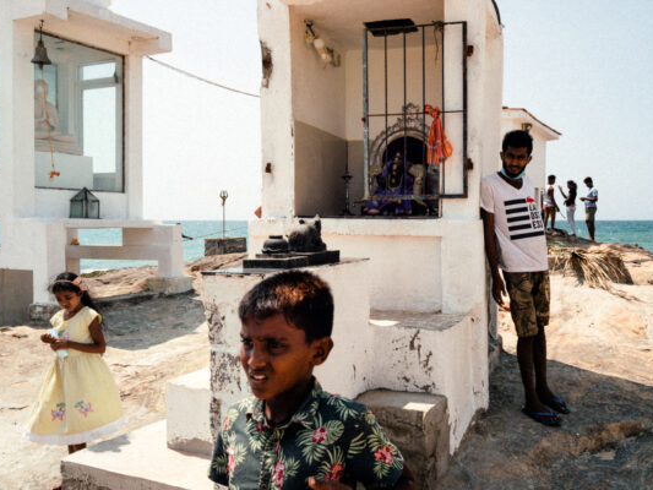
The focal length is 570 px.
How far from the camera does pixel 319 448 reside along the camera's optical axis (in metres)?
1.63

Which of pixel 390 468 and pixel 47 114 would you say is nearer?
pixel 390 468

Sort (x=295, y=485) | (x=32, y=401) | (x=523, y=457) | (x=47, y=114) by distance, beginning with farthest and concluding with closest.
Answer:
(x=47, y=114)
(x=32, y=401)
(x=523, y=457)
(x=295, y=485)

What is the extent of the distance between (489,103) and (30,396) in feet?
18.6

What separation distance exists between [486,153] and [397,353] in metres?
2.88

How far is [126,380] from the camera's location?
6.14 metres

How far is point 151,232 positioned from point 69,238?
1.60 m

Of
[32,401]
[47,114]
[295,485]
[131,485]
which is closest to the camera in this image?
[295,485]

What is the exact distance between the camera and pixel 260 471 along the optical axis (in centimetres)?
169

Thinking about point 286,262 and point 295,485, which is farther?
point 286,262

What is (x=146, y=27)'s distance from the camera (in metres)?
11.1

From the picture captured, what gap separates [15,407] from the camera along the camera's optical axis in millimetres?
5592

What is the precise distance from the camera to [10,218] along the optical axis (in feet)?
30.7

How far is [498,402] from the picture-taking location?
4.63 metres

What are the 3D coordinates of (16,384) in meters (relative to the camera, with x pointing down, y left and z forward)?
(1.54, 3.44, 6.24)

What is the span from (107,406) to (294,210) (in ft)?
7.15

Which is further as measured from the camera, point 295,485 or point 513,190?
point 513,190

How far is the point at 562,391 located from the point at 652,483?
52.1 inches

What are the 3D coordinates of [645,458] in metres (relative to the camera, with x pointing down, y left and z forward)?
(1.39, -2.07, 3.70)

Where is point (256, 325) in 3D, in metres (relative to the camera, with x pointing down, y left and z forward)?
(0.24, 0.21, 1.69)

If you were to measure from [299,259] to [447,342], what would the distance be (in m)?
1.26

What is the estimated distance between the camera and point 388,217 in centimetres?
487

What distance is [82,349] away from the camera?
3.83m
